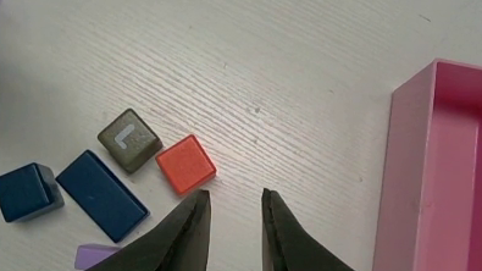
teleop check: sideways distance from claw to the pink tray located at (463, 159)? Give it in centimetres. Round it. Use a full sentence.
The left/right gap between the gripper fingers and the pink tray located at (463, 159) measures 16 centimetres to the right.
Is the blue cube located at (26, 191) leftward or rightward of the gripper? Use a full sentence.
To reach the blue cube located at (26, 191), the hand has to go left.
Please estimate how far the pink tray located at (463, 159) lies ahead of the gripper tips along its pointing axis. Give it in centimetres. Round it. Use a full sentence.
Projected onto the approach axis, the distance from the fingertips to the pink tray located at (463, 159) comes to 14 centimetres.
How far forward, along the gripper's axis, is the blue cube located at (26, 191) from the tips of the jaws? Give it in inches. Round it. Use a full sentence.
The along-axis distance from the fingertips to the blue cube located at (26, 191) works out to 3 inches.
